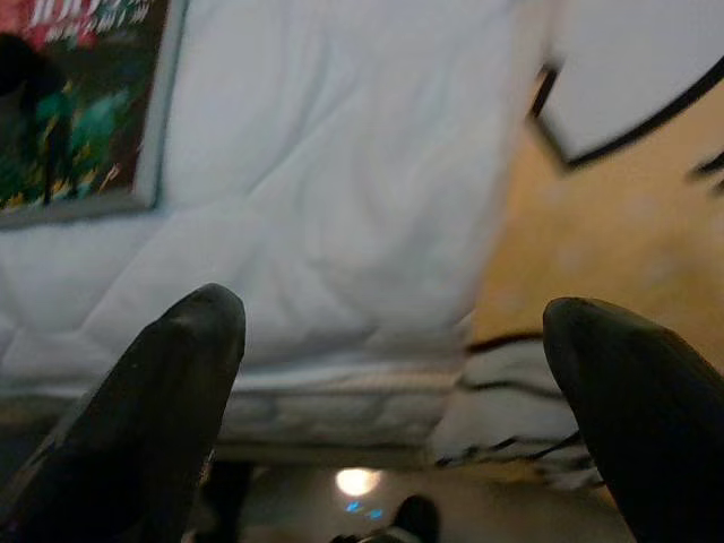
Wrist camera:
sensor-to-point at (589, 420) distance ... 8.7cm
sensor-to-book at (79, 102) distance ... 23.8cm
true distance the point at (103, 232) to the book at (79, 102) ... 7.3cm
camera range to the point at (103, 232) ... 22.3cm
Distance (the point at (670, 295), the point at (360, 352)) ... 13.2cm
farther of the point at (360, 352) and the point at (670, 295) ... the point at (360, 352)
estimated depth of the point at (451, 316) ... 20.4cm
